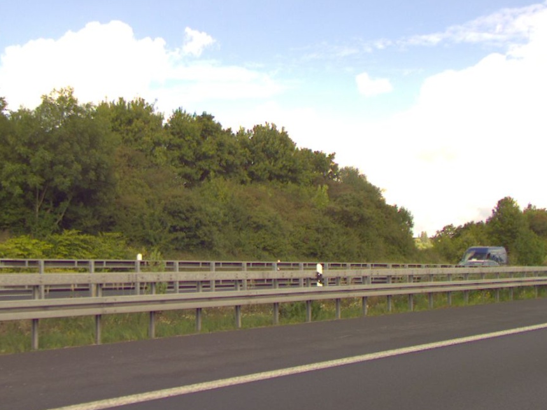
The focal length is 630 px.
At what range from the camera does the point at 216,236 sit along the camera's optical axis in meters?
43.5

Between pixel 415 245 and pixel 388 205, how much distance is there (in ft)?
19.0

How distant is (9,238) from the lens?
33.0m

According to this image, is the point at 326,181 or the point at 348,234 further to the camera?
the point at 326,181

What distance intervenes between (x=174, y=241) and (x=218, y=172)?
42.8 ft

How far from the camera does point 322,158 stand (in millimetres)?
70987

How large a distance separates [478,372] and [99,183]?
29.6 meters

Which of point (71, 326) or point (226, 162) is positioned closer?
point (71, 326)

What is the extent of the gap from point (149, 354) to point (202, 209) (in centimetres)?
3373

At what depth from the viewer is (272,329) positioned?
12.7 metres

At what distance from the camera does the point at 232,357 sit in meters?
9.07

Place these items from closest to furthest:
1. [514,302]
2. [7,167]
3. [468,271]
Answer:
[514,302] → [468,271] → [7,167]

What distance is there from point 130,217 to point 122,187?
93.9 inches

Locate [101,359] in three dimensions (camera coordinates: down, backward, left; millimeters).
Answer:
(2105, -8613, 2427)

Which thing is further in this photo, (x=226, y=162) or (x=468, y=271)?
(x=226, y=162)

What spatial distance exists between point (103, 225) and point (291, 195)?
21.1 meters

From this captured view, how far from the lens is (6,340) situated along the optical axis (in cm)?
1010

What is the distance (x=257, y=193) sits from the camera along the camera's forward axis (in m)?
51.2

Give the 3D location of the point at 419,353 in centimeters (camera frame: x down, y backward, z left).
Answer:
(224, -1034, -224)

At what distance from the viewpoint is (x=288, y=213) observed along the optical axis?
52.5 metres

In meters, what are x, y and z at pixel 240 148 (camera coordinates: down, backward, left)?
(-4.92, -58.04, 3.12)

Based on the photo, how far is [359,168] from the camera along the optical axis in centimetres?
7177

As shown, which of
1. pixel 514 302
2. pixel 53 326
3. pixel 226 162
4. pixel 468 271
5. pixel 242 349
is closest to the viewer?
pixel 242 349
